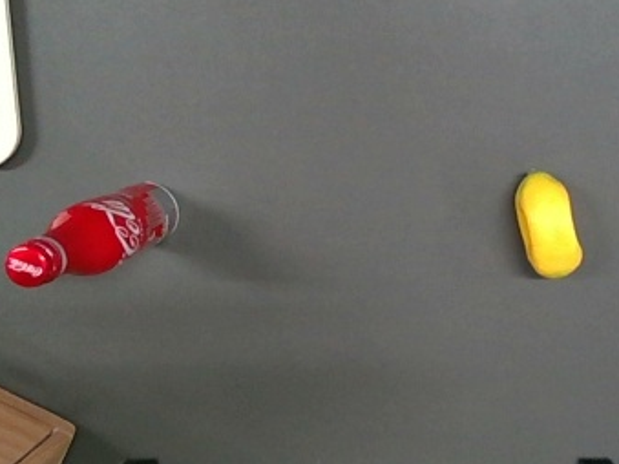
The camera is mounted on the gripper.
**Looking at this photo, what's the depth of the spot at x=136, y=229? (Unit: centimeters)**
52.6 cm

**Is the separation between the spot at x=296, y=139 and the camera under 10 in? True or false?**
False

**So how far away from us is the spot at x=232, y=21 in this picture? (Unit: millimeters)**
576 mm

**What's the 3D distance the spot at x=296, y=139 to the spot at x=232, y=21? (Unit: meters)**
0.107 m

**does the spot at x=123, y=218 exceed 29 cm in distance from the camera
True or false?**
True

